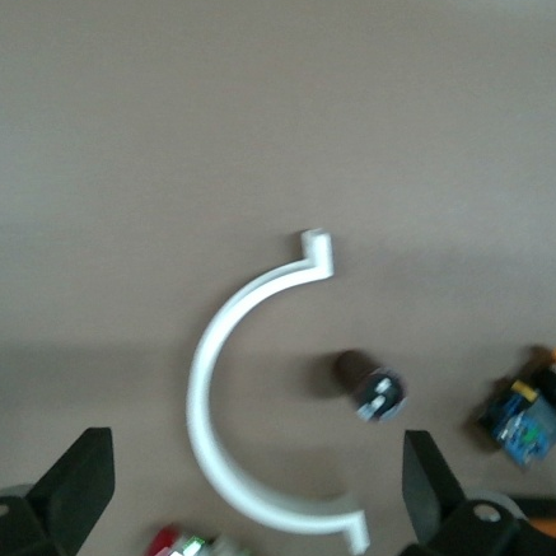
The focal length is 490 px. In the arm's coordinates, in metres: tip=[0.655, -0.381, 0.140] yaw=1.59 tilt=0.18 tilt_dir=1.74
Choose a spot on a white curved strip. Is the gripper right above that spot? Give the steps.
White curved strip: at (286, 513)
Spot straight below the gripper: (231, 361)
Gap right in the picture ~ 0.029 m
Gap up in the picture ~ -0.089 m
Picture right, in the arm's axes = (cos(yaw), sin(yaw)) = (cos(1.59), sin(1.59)) = (-0.019, 1.000)
Picture up, in the arm's axes = (-sin(yaw), cos(yaw)) = (-1.000, -0.019)
Move = gap right * picture right + gap up * picture up = 0.029 * (-0.019, 1.000) + (-0.089) * (-1.000, -0.019) = (0.088, 0.031) m
Target = tip + move = (0.655, -0.381) + (0.088, 0.031) = (0.743, -0.350) m
Length of the move = sqrt(0.088**2 + 0.031**2) = 0.093 m
Lined up (within 0.02 m)? 0.093 >= 0.02, so no
